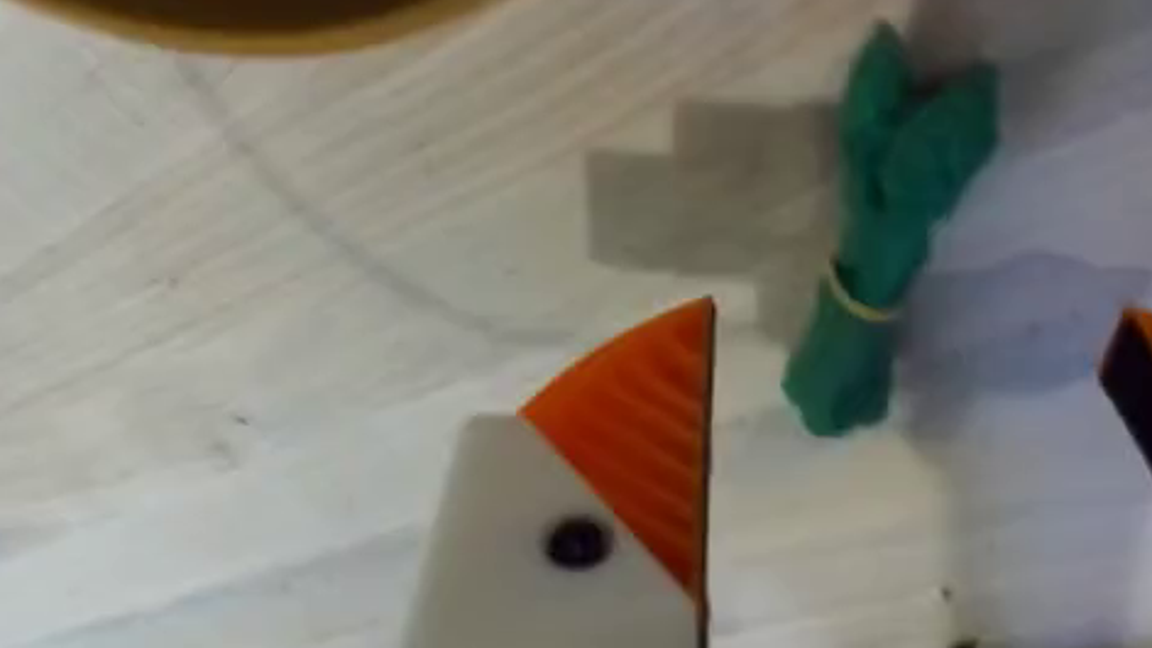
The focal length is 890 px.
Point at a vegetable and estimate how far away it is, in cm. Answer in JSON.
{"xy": [881, 238], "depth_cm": 19.4}
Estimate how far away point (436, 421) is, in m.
0.276
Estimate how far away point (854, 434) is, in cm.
25.2
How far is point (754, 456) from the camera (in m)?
0.262
